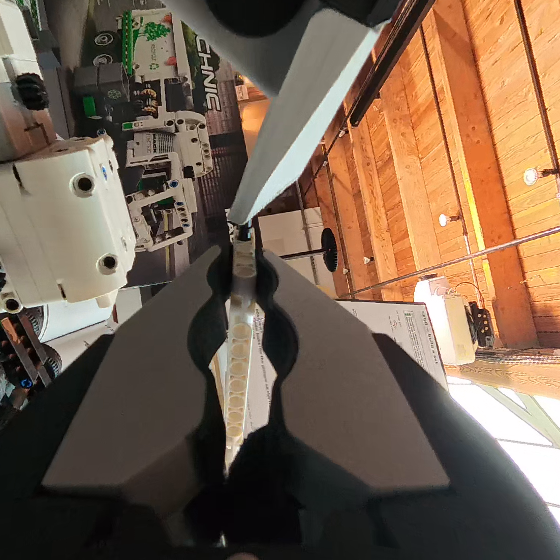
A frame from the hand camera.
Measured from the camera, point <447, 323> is 339.0 centimetres away.
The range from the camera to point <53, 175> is 14.1 centimetres.
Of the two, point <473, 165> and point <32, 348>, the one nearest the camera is point <32, 348>.
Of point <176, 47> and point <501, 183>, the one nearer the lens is point <176, 47>.
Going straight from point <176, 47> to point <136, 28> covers 4.6 centimetres.
